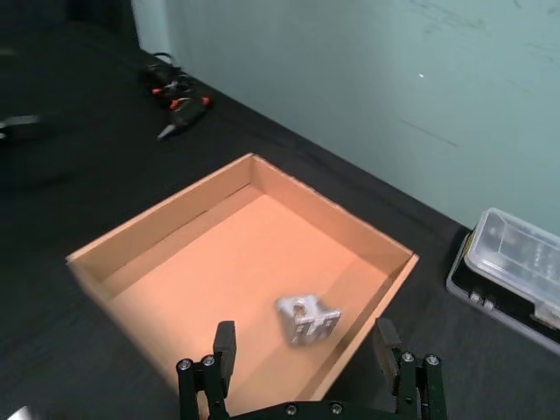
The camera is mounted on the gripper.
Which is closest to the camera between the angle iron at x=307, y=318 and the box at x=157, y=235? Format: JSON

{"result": "angle iron"}

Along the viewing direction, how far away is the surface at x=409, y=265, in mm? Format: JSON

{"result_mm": 292}

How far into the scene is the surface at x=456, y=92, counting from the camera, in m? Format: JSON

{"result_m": 0.578}

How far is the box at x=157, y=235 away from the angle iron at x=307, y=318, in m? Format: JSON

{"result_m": 0.162}

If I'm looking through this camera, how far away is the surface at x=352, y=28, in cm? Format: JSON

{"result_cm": 64.0}

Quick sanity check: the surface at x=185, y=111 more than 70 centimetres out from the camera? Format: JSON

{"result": false}

